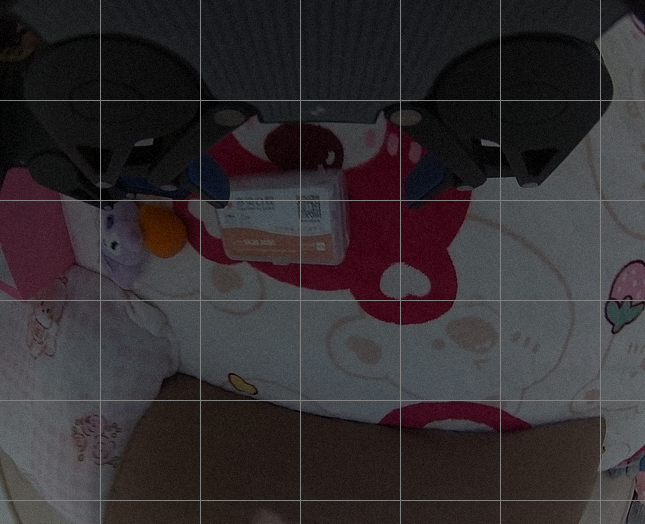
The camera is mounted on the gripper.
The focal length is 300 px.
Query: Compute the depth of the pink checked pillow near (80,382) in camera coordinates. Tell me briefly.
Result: Depth: 271 millimeters.
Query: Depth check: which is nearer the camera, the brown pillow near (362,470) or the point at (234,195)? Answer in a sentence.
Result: I'd say the point at (234,195).
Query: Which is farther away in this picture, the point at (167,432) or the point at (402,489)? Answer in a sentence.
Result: The more distant is the point at (167,432).
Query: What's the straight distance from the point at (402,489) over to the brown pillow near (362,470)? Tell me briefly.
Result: Looks like 49 millimeters.
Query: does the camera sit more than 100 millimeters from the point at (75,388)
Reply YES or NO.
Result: YES
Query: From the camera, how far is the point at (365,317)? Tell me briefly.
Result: 247 millimeters from the camera.
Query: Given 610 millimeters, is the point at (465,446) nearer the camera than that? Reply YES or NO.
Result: YES
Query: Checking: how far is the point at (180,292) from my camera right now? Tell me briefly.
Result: Around 292 millimeters.
